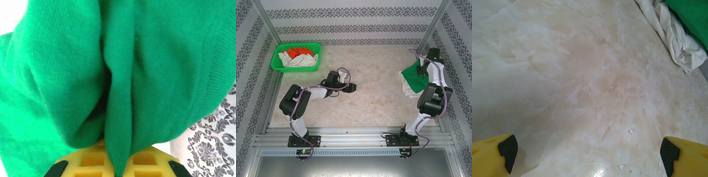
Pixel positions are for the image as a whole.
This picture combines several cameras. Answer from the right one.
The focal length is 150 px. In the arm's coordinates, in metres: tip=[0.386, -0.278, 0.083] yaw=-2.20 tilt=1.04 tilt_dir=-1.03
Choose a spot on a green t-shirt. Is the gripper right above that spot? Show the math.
Green t-shirt: at (689, 18)
Spot straight below the gripper: (551, 148)
Offset right in the picture ~ 0.265 m
Offset up in the picture ~ 0.290 m
Picture right, in the arm's axes = (cos(yaw), sin(yaw)) = (cos(-2.20), sin(-2.20)) = (-0.589, -0.808)
Picture up, in the arm's axes = (-sin(yaw), cos(yaw)) = (0.808, -0.589)
Move = offset right * picture right + offset up * picture up = 0.265 * (-0.589, -0.808) + 0.290 * (0.808, -0.589) = (0.078, -0.385) m
Target = tip + move = (0.386, -0.278) + (0.078, -0.385) = (0.464, -0.663) m
Length of the move = sqrt(0.078**2 + (-0.385)**2) = 0.393 m
Lined up (within 0.02 m)? 0.393 >= 0.02, so no
